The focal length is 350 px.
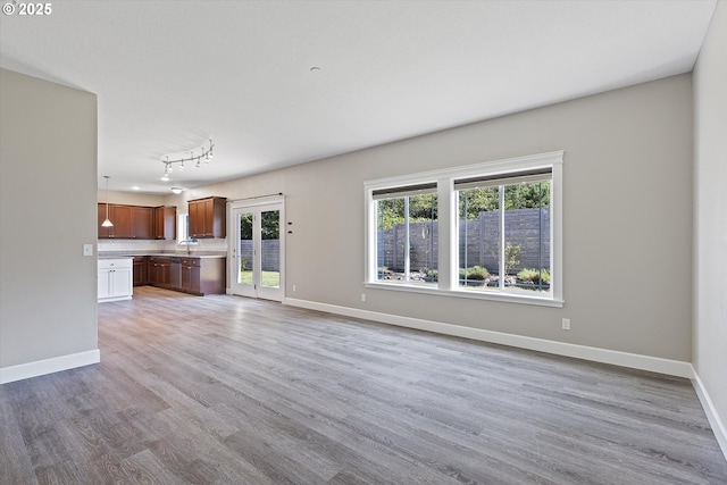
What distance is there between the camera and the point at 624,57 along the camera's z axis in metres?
2.90

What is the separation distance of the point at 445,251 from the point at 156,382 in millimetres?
3525

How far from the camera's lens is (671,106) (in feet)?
10.5

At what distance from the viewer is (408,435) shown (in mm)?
2230

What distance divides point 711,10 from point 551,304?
270 centimetres

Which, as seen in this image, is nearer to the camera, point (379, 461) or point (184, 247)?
point (379, 461)

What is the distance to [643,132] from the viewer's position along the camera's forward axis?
3330 mm

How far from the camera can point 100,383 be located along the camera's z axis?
3043 mm

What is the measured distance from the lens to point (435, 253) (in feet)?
16.3

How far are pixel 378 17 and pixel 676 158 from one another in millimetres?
2955

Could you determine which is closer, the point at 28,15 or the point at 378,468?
the point at 378,468

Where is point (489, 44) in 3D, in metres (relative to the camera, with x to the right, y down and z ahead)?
(0.97, -1.53, 2.71)

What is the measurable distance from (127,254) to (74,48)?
8879 mm

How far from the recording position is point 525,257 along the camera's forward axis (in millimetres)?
4191

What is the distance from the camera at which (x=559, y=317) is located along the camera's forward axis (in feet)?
12.4

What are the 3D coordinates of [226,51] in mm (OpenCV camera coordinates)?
(-1091, -1522, 2793)

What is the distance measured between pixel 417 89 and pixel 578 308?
2812mm

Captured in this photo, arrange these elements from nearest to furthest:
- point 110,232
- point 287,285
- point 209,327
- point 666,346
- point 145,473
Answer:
point 145,473
point 666,346
point 209,327
point 287,285
point 110,232

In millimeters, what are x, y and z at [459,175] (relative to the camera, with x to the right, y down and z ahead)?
(1249, -872, 4559)

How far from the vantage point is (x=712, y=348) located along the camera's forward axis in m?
2.41

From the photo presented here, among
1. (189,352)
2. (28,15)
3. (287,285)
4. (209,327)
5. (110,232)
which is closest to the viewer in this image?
(28,15)

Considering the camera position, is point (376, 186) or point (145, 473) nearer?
point (145, 473)

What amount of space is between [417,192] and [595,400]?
10.6 feet
